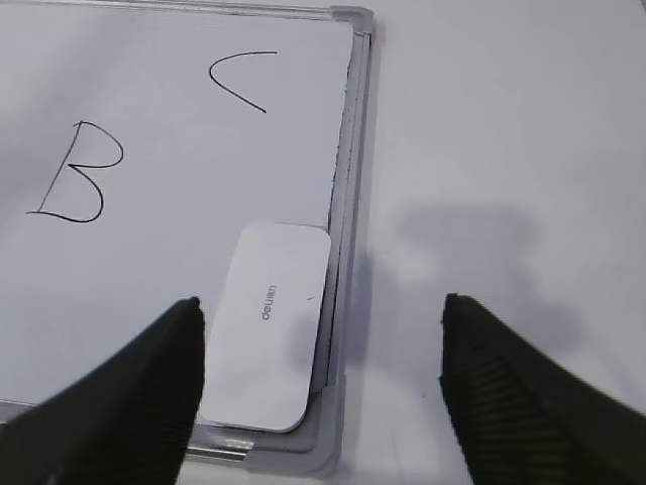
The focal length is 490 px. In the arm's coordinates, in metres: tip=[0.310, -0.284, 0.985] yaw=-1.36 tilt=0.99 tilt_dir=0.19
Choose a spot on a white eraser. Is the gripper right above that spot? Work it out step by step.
White eraser: pixel (260, 344)
Going straight down, the gripper lands at: (306, 445)
Gap right in the picture ≈ -0.025 m
Gap up in the picture ≈ 0.049 m
Picture right, in the arm's axes = (cos(yaw), sin(yaw)) = (cos(-1.36), sin(-1.36)) = (0.209, -0.978)
Picture up, in the arm's axes = (-sin(yaw), cos(yaw)) = (0.978, 0.209)
Move = gap right · picture right + gap up · picture up = -0.025 · (0.209, -0.978) + 0.049 · (0.978, 0.209) = (0.043, 0.035) m
Target = tip + move = (0.310, -0.284) + (0.043, 0.035) = (0.353, -0.249) m
Distance to move = √(0.043² + 0.035²) = 0.055 m
Lined up (within 0.02 m)? 0.055 ≥ 0.02, so no
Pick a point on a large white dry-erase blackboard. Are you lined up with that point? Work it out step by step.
Large white dry-erase blackboard: pixel (159, 130)
Going straight down, the gripper lands at: (306, 445)
Gap right in the picture ≈ -0.126 m
Gap up in the picture ≈ 0.260 m
Picture right, in the arm's axes = (cos(yaw), sin(yaw)) = (cos(-1.36), sin(-1.36)) = (0.209, -0.978)
Picture up, in the arm's axes = (-sin(yaw), cos(yaw)) = (0.978, 0.209)
Move = gap right · picture right + gap up · picture up = -0.126 · (0.209, -0.978) + 0.260 · (0.978, 0.209) = (0.228, 0.178) m
Target = tip + move = (0.310, -0.284) + (0.228, 0.178) = (0.538, -0.106) m
Distance to move = √(0.228² + 0.178²) = 0.289 m
Lined up (within 0.02 m)? 0.289 ≥ 0.02, so no
